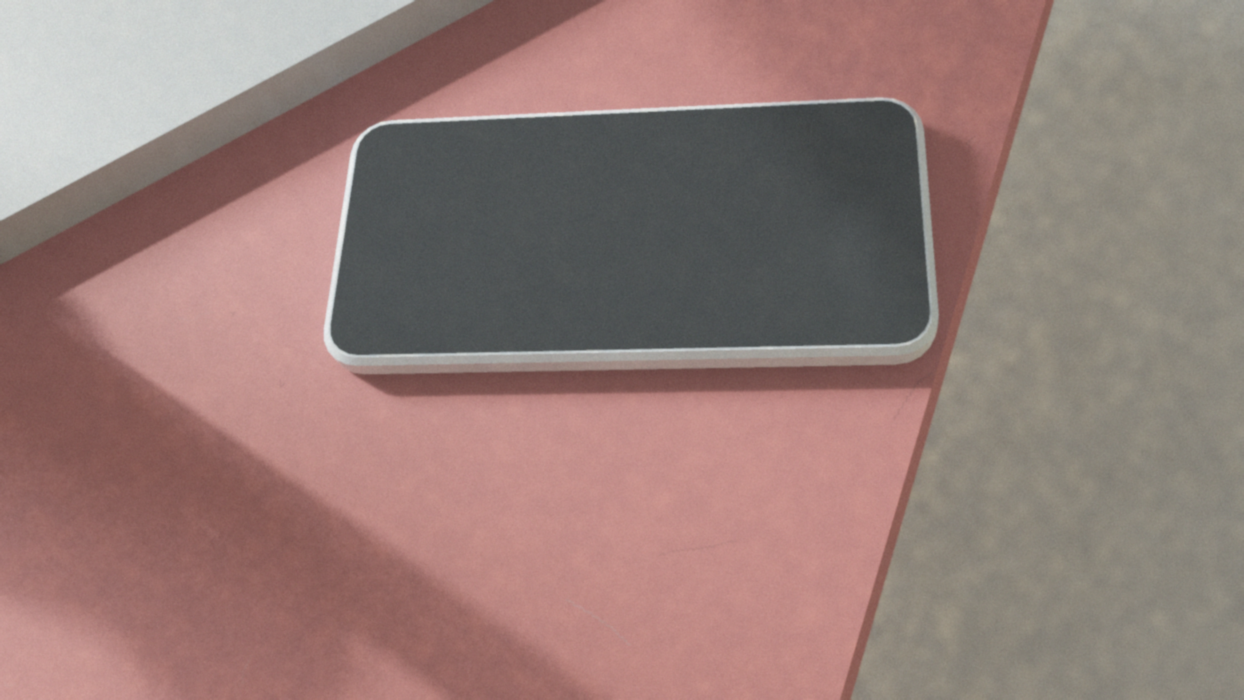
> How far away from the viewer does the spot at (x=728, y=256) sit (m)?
The camera is 0.278 meters from the spot at (x=728, y=256).
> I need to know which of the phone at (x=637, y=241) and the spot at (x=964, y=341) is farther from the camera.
It's the spot at (x=964, y=341).
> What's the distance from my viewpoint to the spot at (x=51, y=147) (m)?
Estimated at 0.311 meters.
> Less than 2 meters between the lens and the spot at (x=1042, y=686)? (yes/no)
Yes.
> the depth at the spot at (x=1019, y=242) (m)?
I'd say 1.183 meters.
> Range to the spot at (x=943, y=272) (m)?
0.279 meters from the camera.
